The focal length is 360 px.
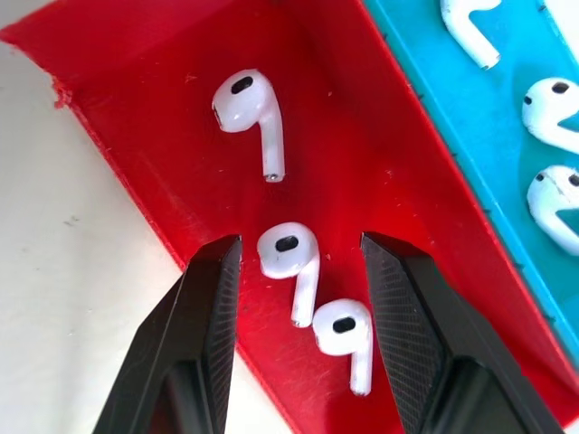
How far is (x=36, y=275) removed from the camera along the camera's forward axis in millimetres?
113

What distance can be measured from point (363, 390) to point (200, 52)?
0.122 meters

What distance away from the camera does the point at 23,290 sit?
0.113 meters

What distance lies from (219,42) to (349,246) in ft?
0.259

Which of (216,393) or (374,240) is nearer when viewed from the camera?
(216,393)

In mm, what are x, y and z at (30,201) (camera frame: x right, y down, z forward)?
(-79, -5, 111)

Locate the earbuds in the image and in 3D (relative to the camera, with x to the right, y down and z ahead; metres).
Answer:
(287, 259), at (0.001, 0.012, 0.104)

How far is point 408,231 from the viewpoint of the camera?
0.406 ft

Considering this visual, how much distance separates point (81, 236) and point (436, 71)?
130 millimetres

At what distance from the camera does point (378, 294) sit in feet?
0.297

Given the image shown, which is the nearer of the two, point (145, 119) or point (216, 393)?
point (216, 393)

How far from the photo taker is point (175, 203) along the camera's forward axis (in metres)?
0.114

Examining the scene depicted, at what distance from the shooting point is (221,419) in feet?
0.225

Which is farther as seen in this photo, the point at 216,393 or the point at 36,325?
the point at 36,325

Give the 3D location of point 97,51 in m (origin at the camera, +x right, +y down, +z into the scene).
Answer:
(-0.051, -0.045, 0.096)

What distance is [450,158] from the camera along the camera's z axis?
89 millimetres

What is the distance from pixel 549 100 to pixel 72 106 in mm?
152

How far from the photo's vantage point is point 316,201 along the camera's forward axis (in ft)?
0.393
